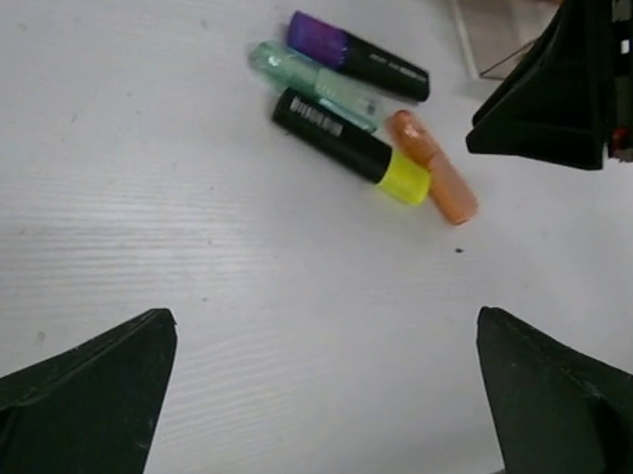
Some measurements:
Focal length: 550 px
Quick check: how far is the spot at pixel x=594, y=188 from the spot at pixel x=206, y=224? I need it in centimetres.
I'd say 36.1 cm.
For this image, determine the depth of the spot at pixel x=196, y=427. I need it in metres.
The depth is 0.247 m.
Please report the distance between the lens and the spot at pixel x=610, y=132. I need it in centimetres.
Looks like 26.8 cm.
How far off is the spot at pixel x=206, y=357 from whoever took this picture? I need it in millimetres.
Approximately 258 mm.
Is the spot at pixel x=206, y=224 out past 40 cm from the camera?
No.
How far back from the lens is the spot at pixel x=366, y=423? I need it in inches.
I'd say 11.5 in.
